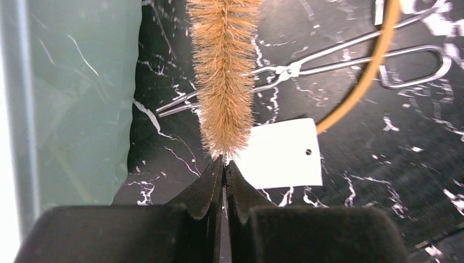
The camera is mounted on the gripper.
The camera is 210 mm above the table.
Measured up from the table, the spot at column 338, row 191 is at 0 mm.
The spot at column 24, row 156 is 15 mm above the table.
